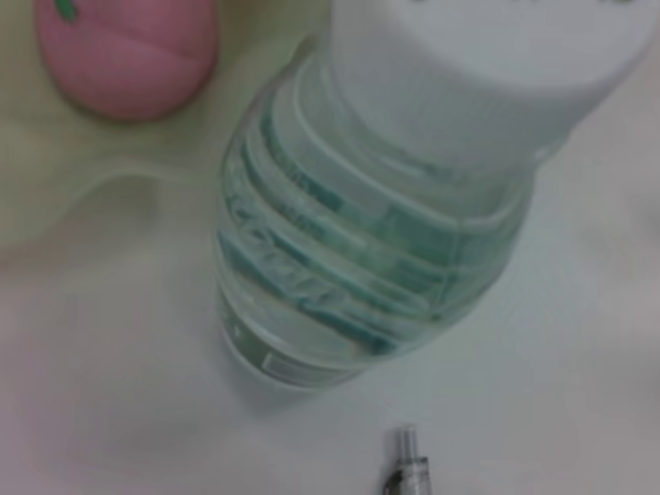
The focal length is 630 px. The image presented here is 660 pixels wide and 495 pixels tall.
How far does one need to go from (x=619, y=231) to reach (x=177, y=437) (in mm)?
188

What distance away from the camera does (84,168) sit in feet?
0.753

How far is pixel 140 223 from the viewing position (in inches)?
9.11

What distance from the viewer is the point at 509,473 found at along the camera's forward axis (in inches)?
8.82

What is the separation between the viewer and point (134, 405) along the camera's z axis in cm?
21.4

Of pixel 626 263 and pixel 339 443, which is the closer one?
pixel 339 443

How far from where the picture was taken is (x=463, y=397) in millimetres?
229

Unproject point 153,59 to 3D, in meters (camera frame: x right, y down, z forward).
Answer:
(-0.058, -0.065, 0.215)

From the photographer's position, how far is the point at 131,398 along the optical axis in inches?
8.44

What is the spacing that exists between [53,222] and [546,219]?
0.616 feet

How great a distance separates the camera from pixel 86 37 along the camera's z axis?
8.30 inches

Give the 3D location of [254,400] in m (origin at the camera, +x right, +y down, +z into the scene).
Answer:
(-0.024, 0.052, 0.219)

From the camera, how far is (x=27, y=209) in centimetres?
22.4

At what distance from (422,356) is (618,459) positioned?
80mm

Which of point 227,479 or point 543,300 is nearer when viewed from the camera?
point 227,479

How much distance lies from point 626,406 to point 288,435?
4.97 inches

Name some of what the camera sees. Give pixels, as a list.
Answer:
- smooth white cap (484, 62)
